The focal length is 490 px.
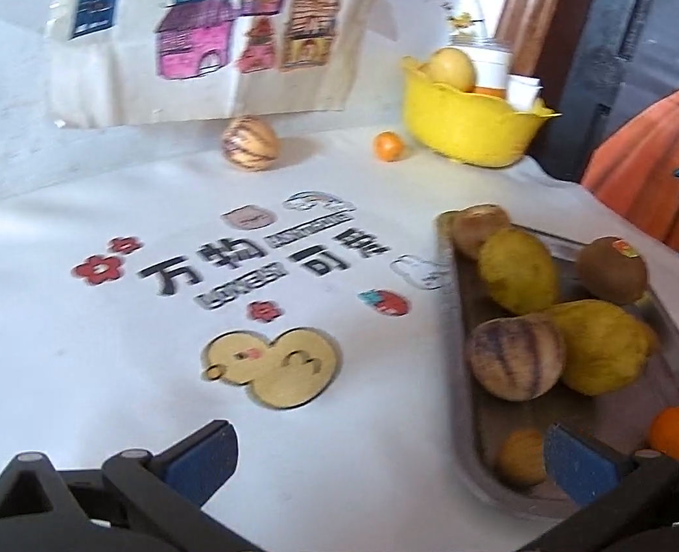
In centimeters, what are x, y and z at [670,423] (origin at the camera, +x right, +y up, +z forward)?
(18.6, -8.2, 21.5)

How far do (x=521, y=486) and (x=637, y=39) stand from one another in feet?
2.778

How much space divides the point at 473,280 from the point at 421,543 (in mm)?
216

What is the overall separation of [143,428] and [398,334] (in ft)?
0.499

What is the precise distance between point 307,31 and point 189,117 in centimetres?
16.1

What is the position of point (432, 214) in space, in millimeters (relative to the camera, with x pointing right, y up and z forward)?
(85, 58, 437)

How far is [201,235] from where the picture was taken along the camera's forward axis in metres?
0.323

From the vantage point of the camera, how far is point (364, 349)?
25.9 centimetres

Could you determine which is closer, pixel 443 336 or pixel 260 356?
pixel 260 356

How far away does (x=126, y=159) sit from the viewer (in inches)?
15.17

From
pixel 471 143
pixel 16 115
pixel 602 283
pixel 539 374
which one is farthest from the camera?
pixel 471 143

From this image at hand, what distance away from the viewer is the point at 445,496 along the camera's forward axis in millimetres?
186

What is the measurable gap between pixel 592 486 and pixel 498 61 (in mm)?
549

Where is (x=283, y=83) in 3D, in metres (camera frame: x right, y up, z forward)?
(-0.062, 0.203, 0.478)

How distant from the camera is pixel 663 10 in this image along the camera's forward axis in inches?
24.40

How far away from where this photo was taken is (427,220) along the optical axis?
419 millimetres

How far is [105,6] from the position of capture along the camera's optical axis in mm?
293

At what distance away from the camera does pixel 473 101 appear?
50.4 cm

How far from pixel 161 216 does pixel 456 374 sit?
23.4cm

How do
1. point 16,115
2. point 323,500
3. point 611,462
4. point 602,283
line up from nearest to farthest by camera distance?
point 611,462, point 323,500, point 16,115, point 602,283

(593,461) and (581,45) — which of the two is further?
(581,45)

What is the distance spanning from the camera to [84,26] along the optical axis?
0.291 meters
